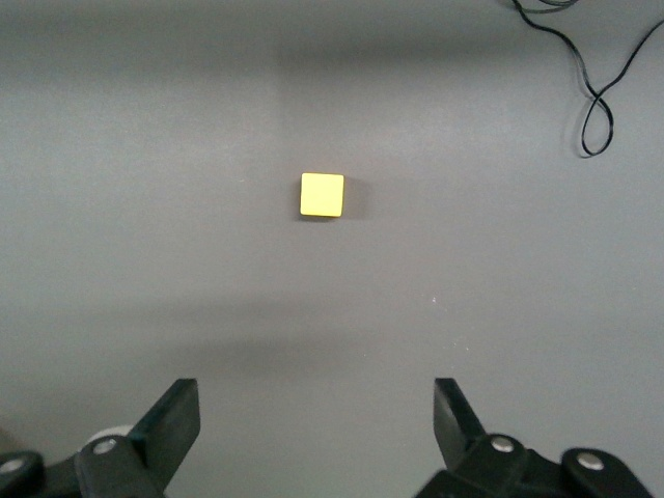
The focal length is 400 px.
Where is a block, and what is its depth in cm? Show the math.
Position in the image: (322, 199)
Opposite edges: (320, 216), (323, 173)
Size in pixels = sqrt((323 - 320)**2 + (216 - 173)**2) = 43 px
Real size ~ 5.2 cm
Depth = focal length * real size / size in pixels = 400 * 5.2 / 43 = 48.4 cm
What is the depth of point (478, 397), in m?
0.580
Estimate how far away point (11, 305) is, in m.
0.584
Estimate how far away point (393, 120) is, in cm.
51.9
